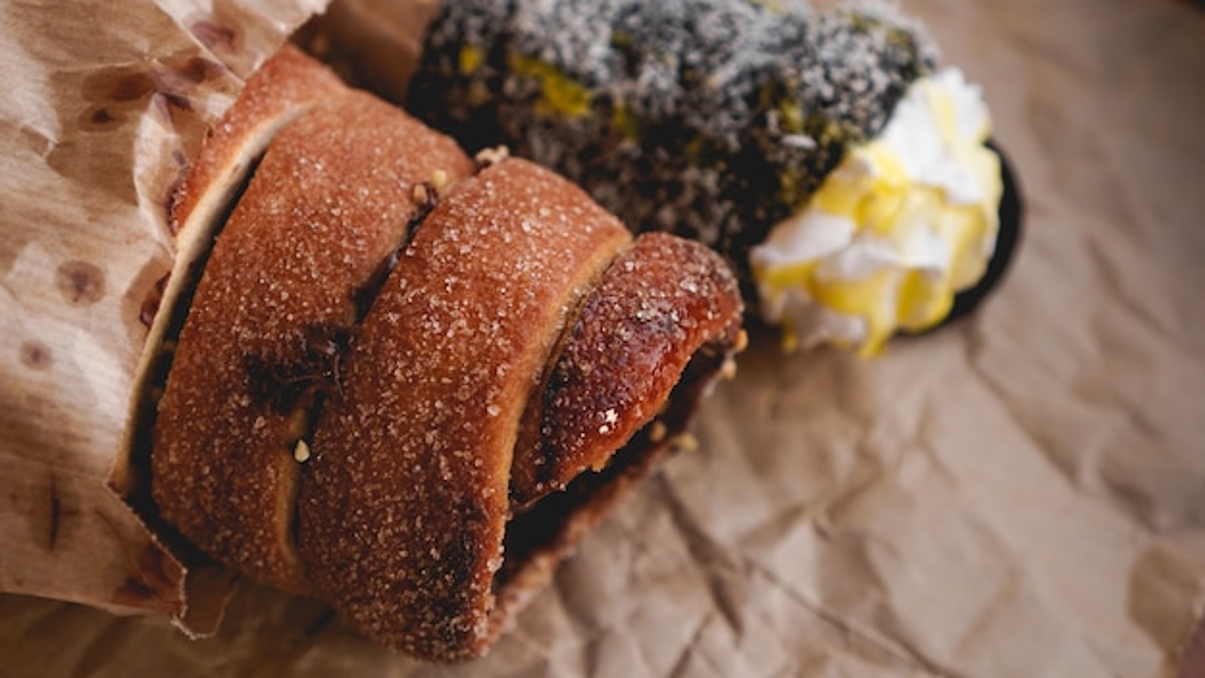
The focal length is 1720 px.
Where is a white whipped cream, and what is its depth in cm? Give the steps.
Location: (890, 226)
Edges: (788, 347), (986, 104)
Apparent size = sqrt((986 - 788)^2 + (347 - 104)^2) = 313 px
Physical size ≈ 5.4 cm
Distance from the camera = focal length * physical size / apparent size = 1720 * 5.4 / 313 = 29.7 cm
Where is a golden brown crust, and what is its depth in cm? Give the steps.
Location: (424, 372)
Edges: (153, 470), (724, 268)
Apparent size = sqrt((724 - 153)^2 + (470 - 268)^2) = 606 px
Physical size ≈ 8.7 cm
Distance from the camera = focal length * physical size / apparent size = 1720 * 8.7 / 606 = 24.7 cm
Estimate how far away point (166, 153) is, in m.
0.24
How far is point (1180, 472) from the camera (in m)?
0.32
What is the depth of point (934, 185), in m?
0.29
